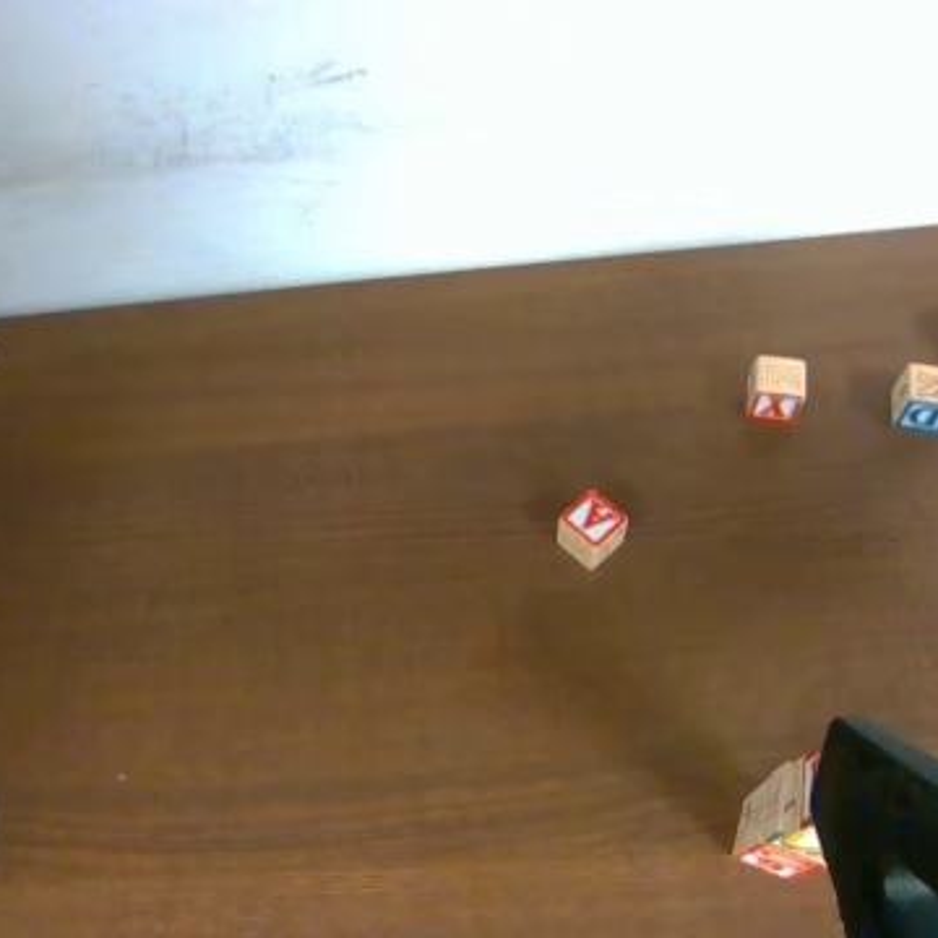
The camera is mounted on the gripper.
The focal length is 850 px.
- fingertip approach offset of the block at (592, 525): 14.5 inches
- TCP lateral offset to the block at (592, 525): 4.3 inches right
